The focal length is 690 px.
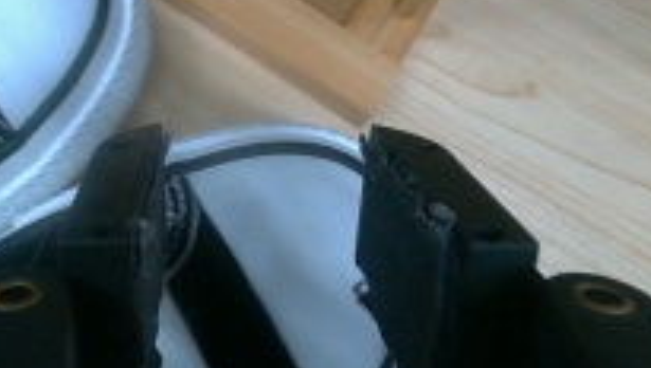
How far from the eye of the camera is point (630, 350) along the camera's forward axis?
6.8 centimetres

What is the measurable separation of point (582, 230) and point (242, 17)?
121mm

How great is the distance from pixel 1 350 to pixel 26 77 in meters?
0.097

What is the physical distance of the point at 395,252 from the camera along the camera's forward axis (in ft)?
0.310

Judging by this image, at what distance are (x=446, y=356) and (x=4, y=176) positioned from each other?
0.337 ft

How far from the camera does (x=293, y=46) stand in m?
0.202

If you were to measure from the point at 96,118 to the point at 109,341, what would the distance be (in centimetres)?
9.1

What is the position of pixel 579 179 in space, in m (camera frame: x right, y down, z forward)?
(0.077, -0.002, 0.232)

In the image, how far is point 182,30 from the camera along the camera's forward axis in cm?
20.3

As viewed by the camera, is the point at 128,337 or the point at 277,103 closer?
the point at 128,337

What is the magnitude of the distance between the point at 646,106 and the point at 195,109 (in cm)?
15.1

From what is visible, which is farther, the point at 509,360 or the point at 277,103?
the point at 277,103

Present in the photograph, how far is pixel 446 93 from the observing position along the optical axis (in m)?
0.226

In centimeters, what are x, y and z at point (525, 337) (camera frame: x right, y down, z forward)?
(2.0, 1.6, 7.9)

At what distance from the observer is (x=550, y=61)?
24.2cm

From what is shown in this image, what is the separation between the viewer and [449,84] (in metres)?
0.227

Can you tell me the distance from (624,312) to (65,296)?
55 mm

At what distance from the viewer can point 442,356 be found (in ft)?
0.270

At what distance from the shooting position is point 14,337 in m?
0.060

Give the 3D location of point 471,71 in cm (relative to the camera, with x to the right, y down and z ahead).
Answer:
(4.5, -3.6, 23.1)
